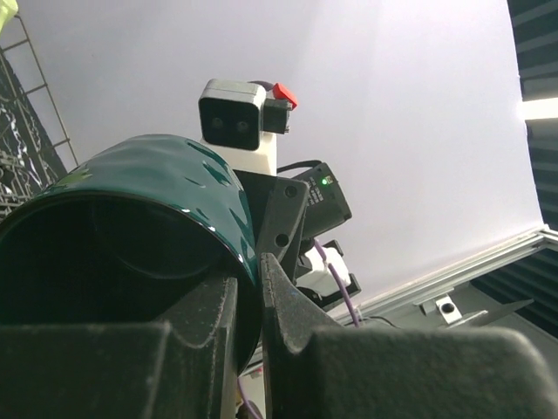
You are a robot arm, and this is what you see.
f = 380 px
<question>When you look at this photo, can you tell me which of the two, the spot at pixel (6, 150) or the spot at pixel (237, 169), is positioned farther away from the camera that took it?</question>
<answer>the spot at pixel (6, 150)</answer>
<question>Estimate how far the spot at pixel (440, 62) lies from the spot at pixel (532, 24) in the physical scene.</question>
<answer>approximately 250.5 cm</answer>
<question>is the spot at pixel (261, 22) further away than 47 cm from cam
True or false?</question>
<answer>true</answer>
